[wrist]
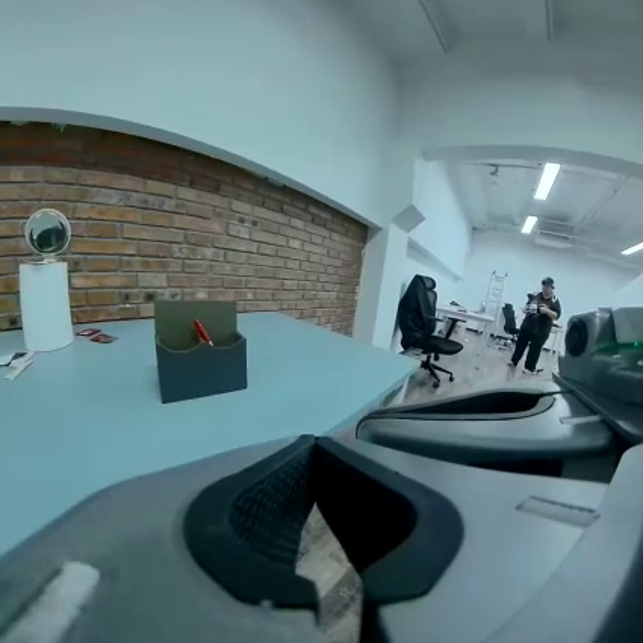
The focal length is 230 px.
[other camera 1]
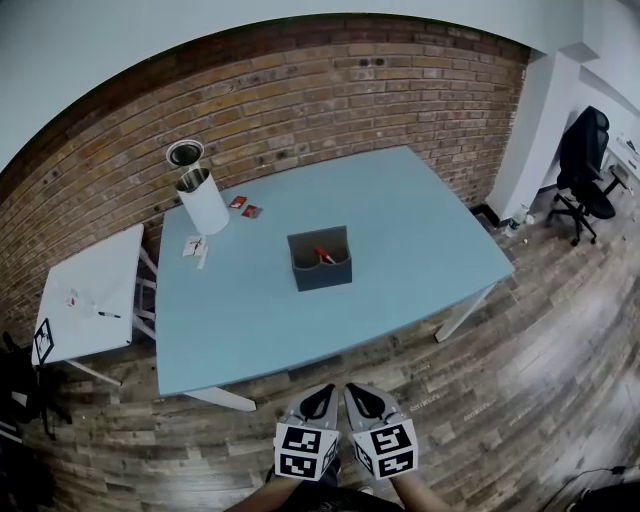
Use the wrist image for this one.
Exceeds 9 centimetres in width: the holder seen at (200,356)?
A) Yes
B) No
A
